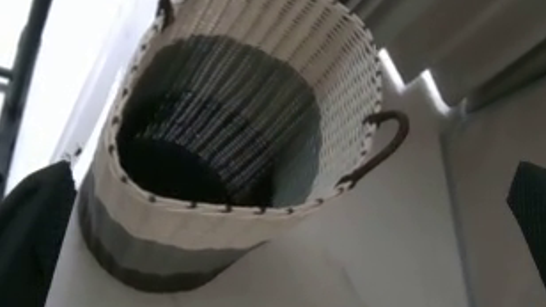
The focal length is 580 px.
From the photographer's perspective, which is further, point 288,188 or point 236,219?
point 288,188

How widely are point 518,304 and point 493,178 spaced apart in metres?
0.36

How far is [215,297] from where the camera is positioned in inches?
47.87

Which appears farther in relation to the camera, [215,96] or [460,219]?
[460,219]

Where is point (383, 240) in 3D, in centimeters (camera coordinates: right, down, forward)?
(29.5, 23.5, 154.6)

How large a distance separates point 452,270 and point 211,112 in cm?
89.8

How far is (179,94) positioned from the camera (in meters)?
1.10

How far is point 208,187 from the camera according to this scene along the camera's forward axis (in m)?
1.22

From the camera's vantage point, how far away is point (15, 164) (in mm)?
1024

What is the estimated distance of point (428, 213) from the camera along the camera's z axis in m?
1.68

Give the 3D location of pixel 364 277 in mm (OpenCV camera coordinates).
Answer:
(233, 322, 1478)

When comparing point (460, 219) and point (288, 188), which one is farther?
point (460, 219)

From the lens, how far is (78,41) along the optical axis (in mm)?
1206

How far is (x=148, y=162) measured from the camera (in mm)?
1135

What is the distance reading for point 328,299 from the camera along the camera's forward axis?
1396 mm

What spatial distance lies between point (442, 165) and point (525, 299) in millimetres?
476

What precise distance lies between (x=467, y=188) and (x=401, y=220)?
0.26 meters

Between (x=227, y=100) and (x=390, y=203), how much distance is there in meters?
0.67

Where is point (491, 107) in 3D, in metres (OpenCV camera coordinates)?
(0.638, -0.132, 1.724)

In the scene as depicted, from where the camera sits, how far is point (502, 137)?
1673mm

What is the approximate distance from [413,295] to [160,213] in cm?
94.9

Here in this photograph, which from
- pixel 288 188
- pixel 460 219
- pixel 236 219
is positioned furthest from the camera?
pixel 460 219

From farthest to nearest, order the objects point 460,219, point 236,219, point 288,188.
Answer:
point 460,219, point 288,188, point 236,219
